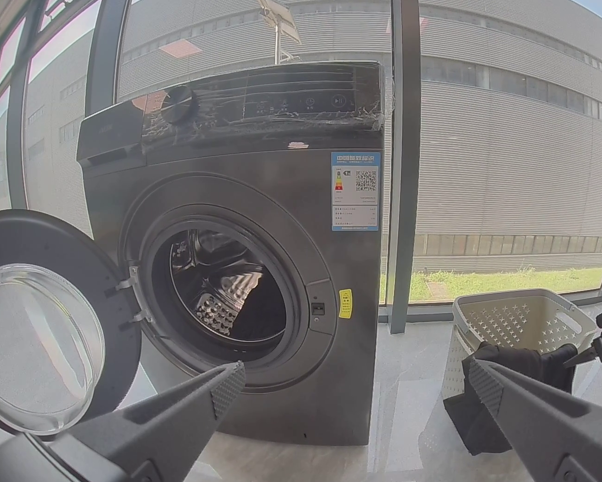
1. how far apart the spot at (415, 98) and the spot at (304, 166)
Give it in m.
0.67
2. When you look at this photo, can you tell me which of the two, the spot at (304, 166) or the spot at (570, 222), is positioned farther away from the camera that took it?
spot at (570, 222)
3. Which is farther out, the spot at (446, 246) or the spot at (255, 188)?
spot at (446, 246)
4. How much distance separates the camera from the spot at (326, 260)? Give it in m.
0.36
